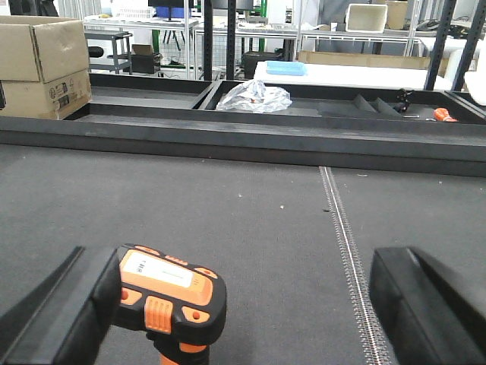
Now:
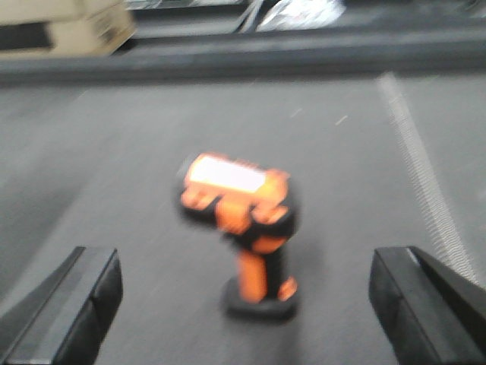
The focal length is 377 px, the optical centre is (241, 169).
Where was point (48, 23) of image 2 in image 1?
[6, 81]
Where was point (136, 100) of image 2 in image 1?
[83, 167]
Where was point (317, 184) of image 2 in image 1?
[253, 272]
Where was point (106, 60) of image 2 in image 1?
[59, 123]
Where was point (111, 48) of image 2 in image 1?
[66, 111]
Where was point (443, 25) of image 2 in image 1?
[378, 126]
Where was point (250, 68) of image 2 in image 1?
[202, 147]
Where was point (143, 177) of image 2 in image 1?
hidden
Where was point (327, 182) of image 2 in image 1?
[262, 270]
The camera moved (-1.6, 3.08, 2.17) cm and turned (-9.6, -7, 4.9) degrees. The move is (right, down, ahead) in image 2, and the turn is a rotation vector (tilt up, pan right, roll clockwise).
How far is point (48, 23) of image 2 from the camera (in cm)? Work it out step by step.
Same point in image 1: (6, 81)
Lens distortion: small
Corrected for the turn = (6, 81) rotated by (9.6, 7, -4.9) degrees = (47, 38)
Disparity in y = 38 - 23 = 15 px
Pixels from centre = 38 - 169 = -131 px
Depth = (focal length · move down - pixels from centre · move ahead) / disparity = (377 · 3.08 - (-131) · 2.17) / 15 = (1161.16 - (-284.27)) / 15 = 1445.43 / 15 = 96.4 cm
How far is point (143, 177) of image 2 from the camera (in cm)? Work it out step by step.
Same point in image 1: hidden, so can't triangulate
Depth ≈ 62.8 cm
